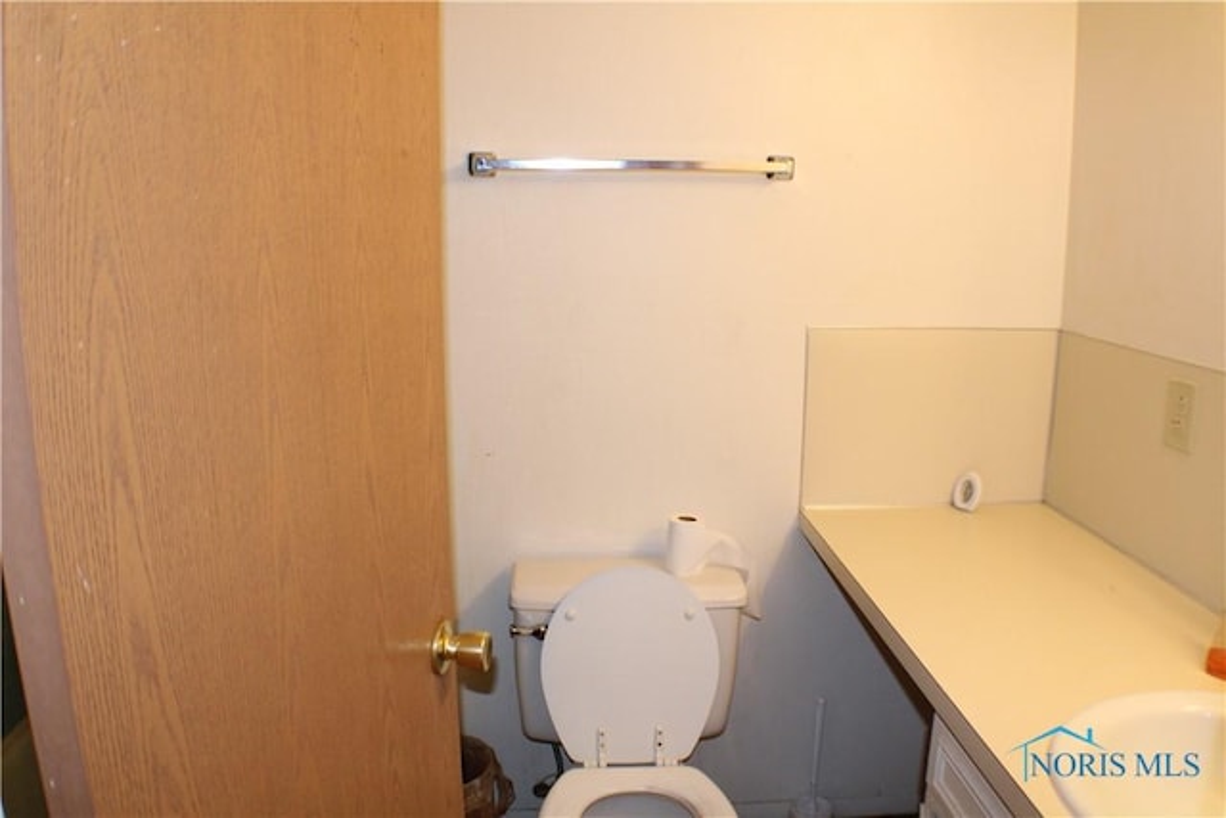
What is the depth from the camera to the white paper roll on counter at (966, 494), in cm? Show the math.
Edges: (968, 471), (968, 512)
True size across the line of sight ≈ 9.0 cm
Apparent size = 512 − 471 = 41 px
Focal length ≈ 930 px
Depth = focal length × true size / apparent size = 930 × 9.0 / 41 = 204.1 cm
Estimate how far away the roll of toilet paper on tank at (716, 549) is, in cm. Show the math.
Edges: (671, 518), (759, 619)
True size across the line of sight ≈ 28.2 cm
Apparent size = √((759 − 671)² + (619 − 518)²) = 134 px
Depth = focal length × true size / apparent size = 930 × 28.2 / 134 = 195.7 cm
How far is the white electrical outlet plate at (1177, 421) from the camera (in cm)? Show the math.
Edges: (1182, 381), (1176, 451)
True size across the line of sight ≈ 11.9 cm
Apparent size = √((1182 − 1176)² + (451 − 381)²) = 70 px
Depth = focal length × true size / apparent size = 930 × 11.9 / 70 = 158.1 cm
